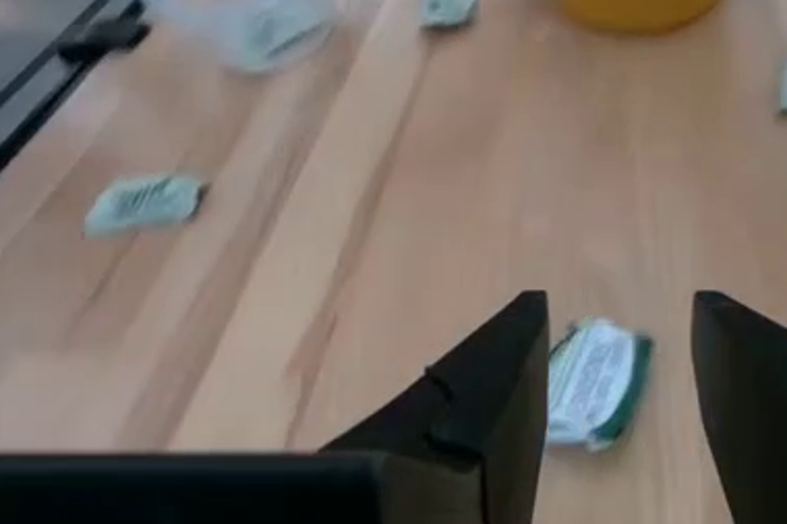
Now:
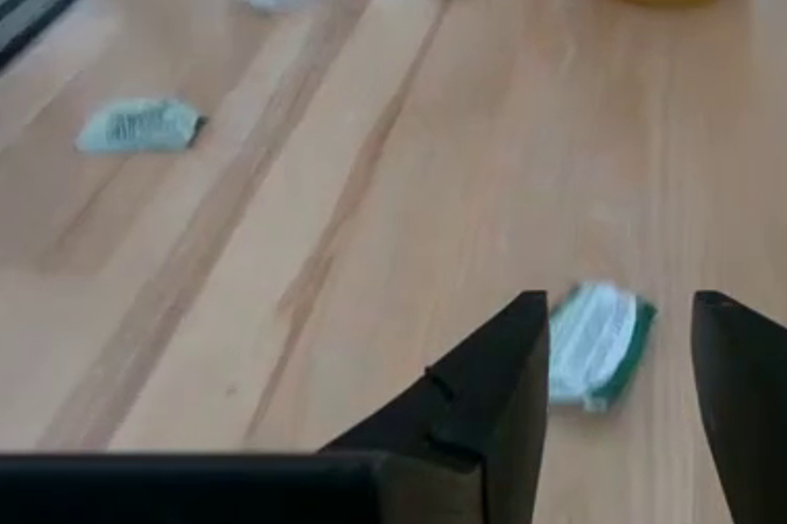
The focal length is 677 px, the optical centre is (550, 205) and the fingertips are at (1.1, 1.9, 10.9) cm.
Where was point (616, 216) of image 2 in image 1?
[609, 249]
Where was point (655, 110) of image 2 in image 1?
[639, 139]
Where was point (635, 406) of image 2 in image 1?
[639, 443]
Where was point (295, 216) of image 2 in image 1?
[298, 278]
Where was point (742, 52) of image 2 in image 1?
[720, 74]
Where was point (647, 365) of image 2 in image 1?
[648, 401]
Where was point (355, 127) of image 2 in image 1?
[350, 183]
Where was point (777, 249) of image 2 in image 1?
[769, 267]
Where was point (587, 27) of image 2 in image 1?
[568, 62]
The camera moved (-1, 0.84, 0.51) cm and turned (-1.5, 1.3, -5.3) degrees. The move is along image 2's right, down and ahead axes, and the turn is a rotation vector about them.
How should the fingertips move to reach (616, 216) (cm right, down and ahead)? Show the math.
Match in image 1: (609, 249)
Lens distortion: small
Without the rotation = (609, 249) rotated by (1.5, -1.3, 5.3) degrees = (590, 236)
Parallax in x = 590 - 616 = -26 px
Pixels from centre = 590 - 550 = 40 px
Depth = (focal length · move right - pixels from centre · move ahead) / parallax = (677 · (-1) - 40 · 0.51) / (-26) = (-677 - 20.4) / (-26) = -697.4 / (-26) = 26.8 cm
Right of the camera = (x - centre x) · depth / focal length = (616 - 550) · 26.8 / 677 = 2.6 cm
Down from the camera = (y - centre y) · depth / focal length = (216 - 205) · 26.8 / 677 = 0.4 cm
From the fingertips = (right, down, depth) - fingertips = (2.6, 0.4, 26.8) - (1.1, 1.9, 10.9) = (1.5, -1.5, 15.9) cm
Would the fingertips close on that exact spot? no
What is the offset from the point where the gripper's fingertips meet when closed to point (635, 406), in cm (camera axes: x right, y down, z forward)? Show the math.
Match in image 1: (639, 443)
Lens distortion: small
Without the rotation = (639, 443) rotated by (1.5, -1.3, 5.3) degrees = (601, 429)
Parallax in x = 601 - 635 = -34 px
Pixels from centre = 601 - 550 = 51 px
Depth = (focal length · move right - pixels from centre · move ahead) / parallax = (677 · (-1) - 51 · 0.51) / (-34) = (-677 - 26.01) / (-34) = -703.01 / (-34) = 20.7 cm
Right of the camera = (x - centre x) · depth / focal length = (635 - 550) · 20.7 / 677 = 2.6 cm
Down from the camera = (y - centre y) · depth / focal length = (406 - 205) · 20.7 / 677 = 6.1 cm
From the fingertips = (right, down, depth) - fingertips = (2.6, 6.1, 20.7) - (1.1, 1.9, 10.9) = (1.5, 4.2, 9.8) cm
Would the fingertips close on that exact spot? no
